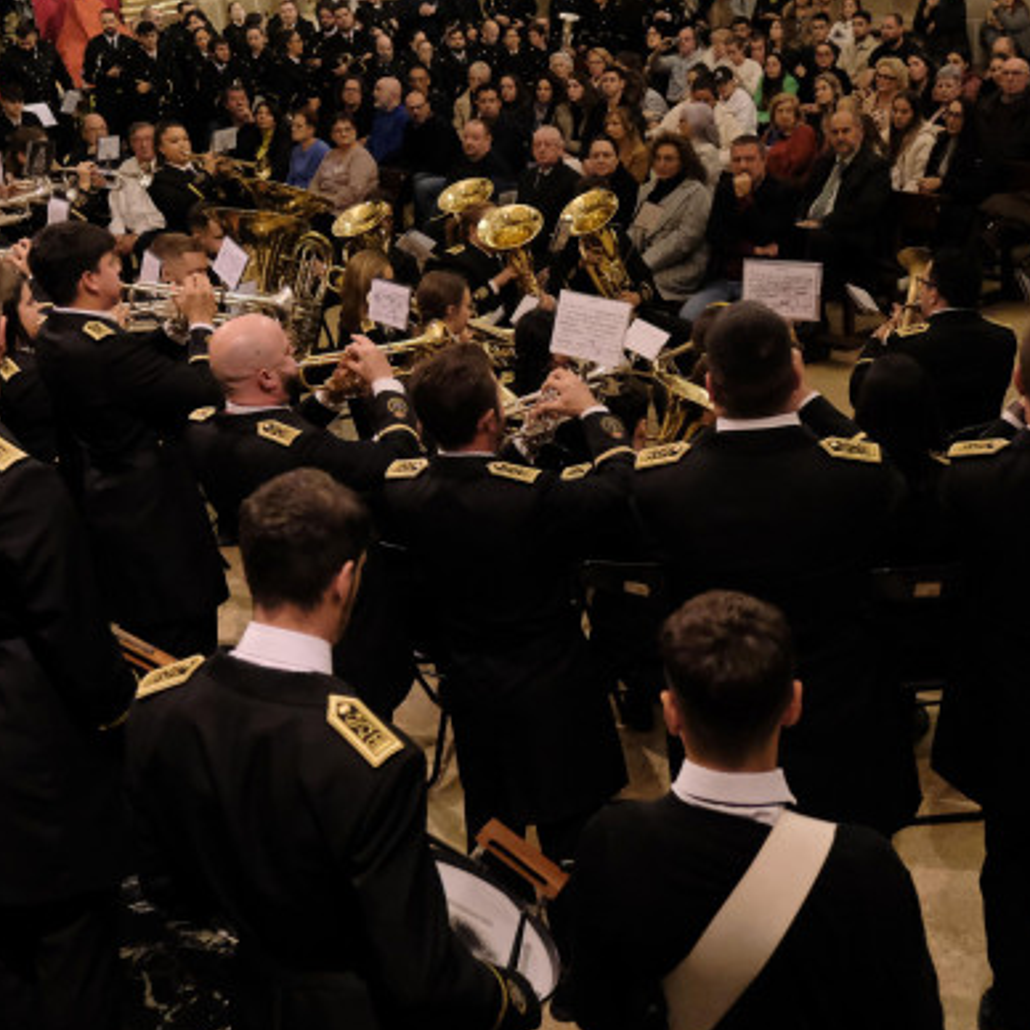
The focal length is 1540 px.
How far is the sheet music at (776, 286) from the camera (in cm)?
577.0
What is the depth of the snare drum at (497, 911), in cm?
261.5
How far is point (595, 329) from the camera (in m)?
4.758
